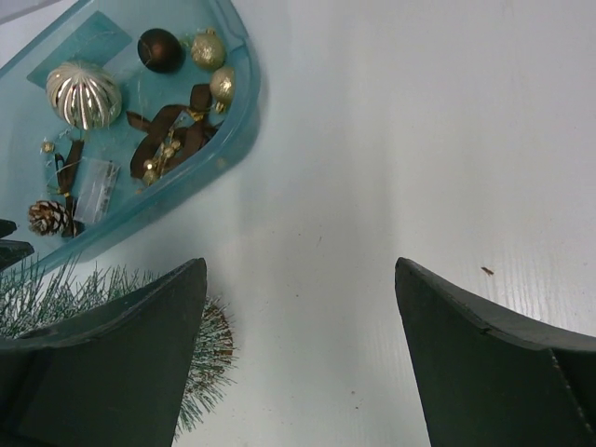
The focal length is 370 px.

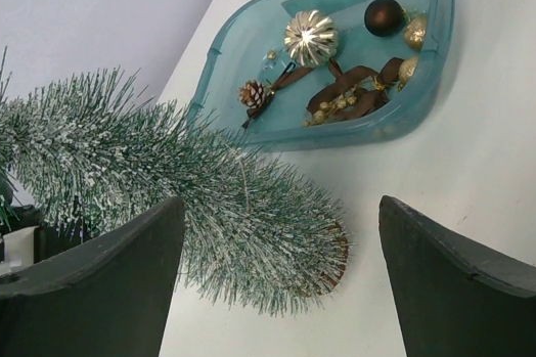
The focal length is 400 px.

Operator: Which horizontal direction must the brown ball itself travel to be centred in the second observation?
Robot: Left
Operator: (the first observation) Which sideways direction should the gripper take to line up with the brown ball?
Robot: Left
